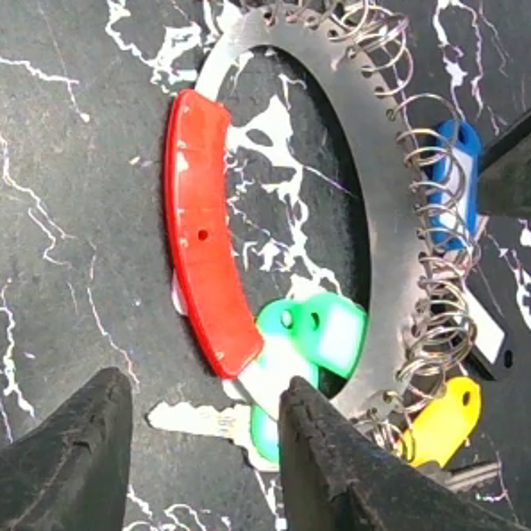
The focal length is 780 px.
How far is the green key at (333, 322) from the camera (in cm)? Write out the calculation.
Physical size ≈ 2.3 cm
Edge pixels: (314, 364), (344, 299)
Apparent size = √((344 − 314)² + (364 − 299)²) = 72 px
Distance = focal length × physical size ÷ apparent size = 780 × 2.3 ÷ 72 = 24.9 cm
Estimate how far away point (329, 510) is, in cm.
8.5
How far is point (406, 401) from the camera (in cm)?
25.5
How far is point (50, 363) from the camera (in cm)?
19.8
